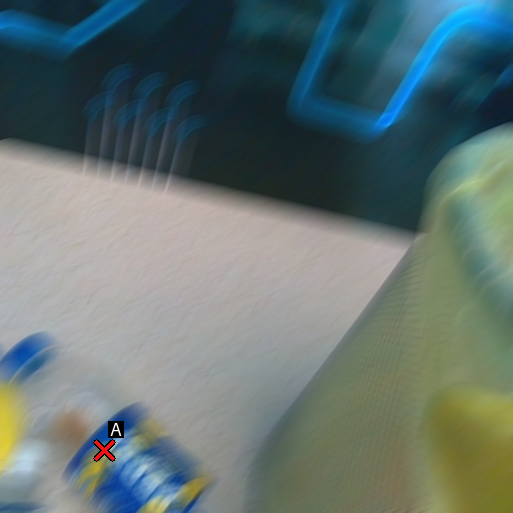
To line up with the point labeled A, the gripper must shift left.
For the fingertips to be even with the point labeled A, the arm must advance 11 centimetres.
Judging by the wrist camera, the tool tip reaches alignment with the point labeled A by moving down.
